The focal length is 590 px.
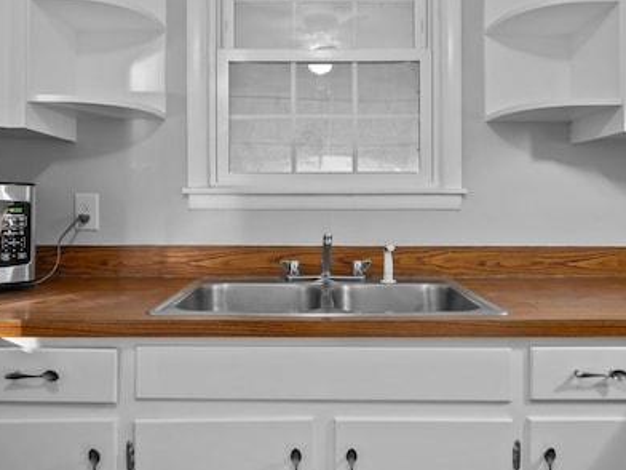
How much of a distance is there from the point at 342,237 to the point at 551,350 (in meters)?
0.87

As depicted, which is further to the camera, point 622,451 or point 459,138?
point 459,138

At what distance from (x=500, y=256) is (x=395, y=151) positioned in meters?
0.52

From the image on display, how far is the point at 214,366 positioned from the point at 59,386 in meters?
0.36

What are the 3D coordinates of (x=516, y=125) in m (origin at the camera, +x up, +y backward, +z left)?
(0.38, -2.02, -0.71)

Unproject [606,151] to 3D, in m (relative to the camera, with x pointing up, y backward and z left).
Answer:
(0.29, -2.02, -1.02)

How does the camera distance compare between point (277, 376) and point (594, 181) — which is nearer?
point (277, 376)

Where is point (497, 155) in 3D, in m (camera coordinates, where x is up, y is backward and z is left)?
(0.28, -2.03, -0.64)

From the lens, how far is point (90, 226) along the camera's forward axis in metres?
2.04

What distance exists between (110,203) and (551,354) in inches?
58.4

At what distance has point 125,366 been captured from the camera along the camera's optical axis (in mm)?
1373

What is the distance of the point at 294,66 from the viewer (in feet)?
6.79

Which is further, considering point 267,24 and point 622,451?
point 267,24

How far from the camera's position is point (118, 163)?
80.5 inches

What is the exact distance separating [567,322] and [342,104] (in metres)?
1.11

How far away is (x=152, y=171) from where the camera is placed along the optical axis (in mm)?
2046

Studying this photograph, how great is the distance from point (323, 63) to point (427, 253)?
764mm

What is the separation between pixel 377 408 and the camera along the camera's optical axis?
1.36 m

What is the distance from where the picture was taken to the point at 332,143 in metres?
2.09

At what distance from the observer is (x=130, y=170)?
6.71 ft

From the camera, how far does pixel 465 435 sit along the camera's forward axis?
1.35 meters
